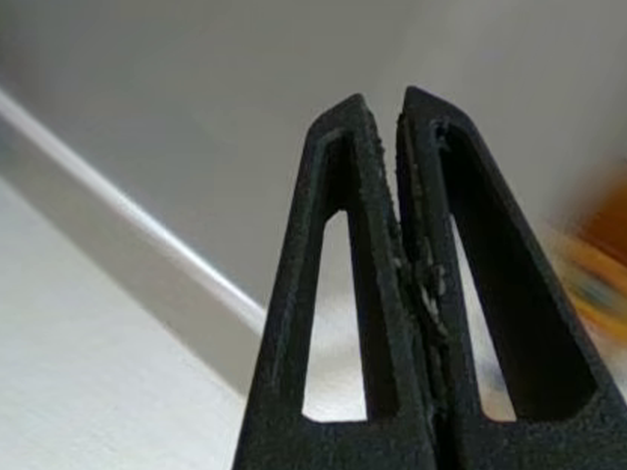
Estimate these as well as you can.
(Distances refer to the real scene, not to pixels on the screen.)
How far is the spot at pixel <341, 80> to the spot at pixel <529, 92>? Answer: 12.3cm.
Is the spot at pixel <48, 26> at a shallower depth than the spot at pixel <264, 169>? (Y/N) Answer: N.
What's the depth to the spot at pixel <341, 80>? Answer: 50.7cm.
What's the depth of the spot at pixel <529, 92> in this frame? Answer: 56.3cm.
